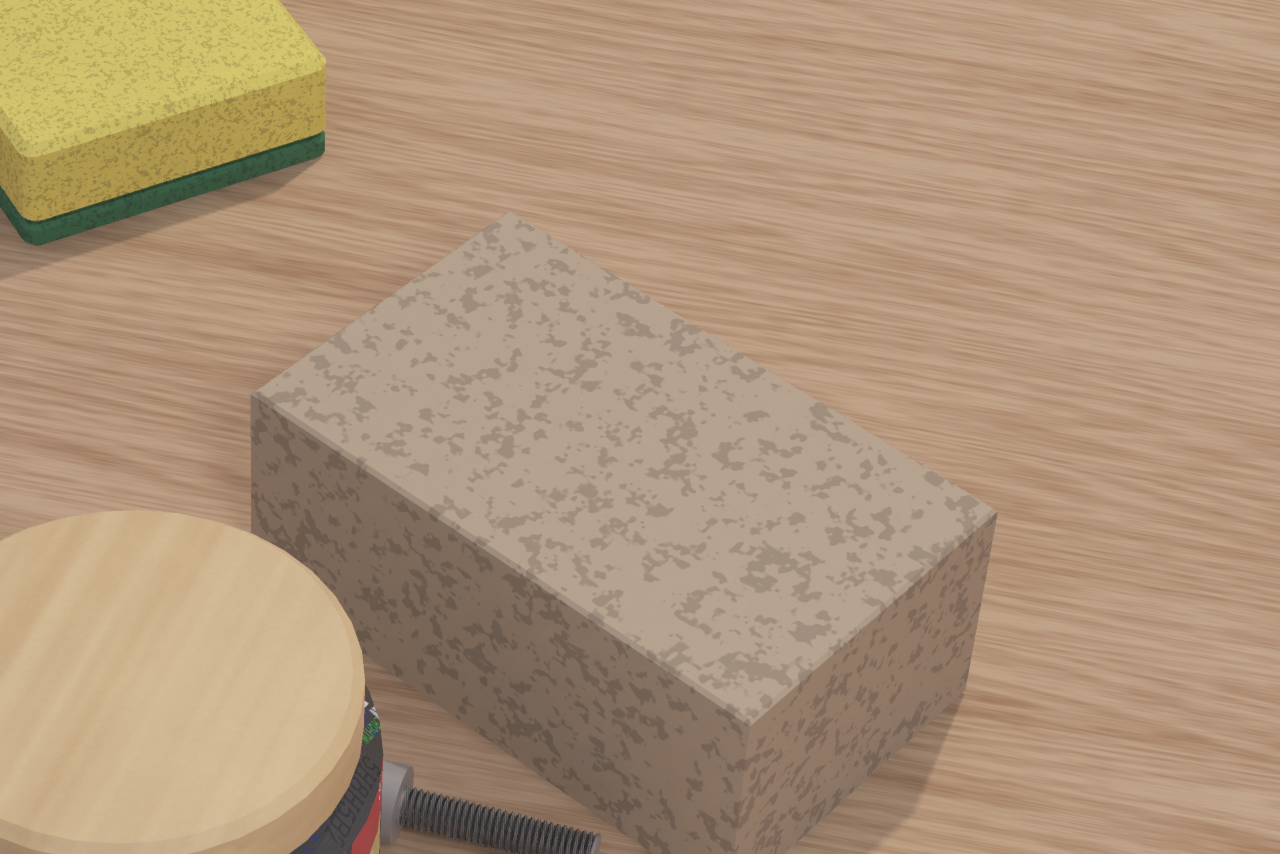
Prompt: the depth at point 455,419 in centimetres?
Response: roughly 76.8 cm

Prompt: Where along the depth axis is point 514,405, counting from the camera in centimetres?
Response: roughly 77.2 cm

Prompt: distance from the box at 621,545 to point 472,257 in centimetres?
Response: roughly 8.4 cm

Prompt: Order point 255,622 and point 269,388 by distance to the camera: which is closest?
Response: point 255,622

Prompt: i need the depth for the box at 621,545
In centimetres, please.
Response: roughly 74.7 cm

